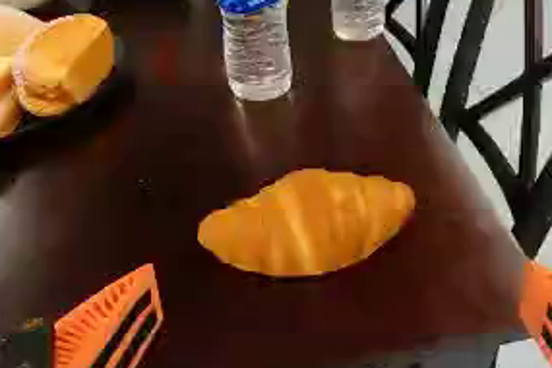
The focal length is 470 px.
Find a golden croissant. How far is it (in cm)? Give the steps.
Position in the image: (306, 223)
Endpoints: (200, 223), (405, 223)
Size in pixels = 405 - 200 = 205 px
Actual size: about 13.6 cm
Depth = focal length * actual size / size in pixels = 470 * 13.6 / 205 = 31.2 cm
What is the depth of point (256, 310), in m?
0.281
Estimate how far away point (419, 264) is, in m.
0.308
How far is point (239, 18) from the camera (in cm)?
41.0
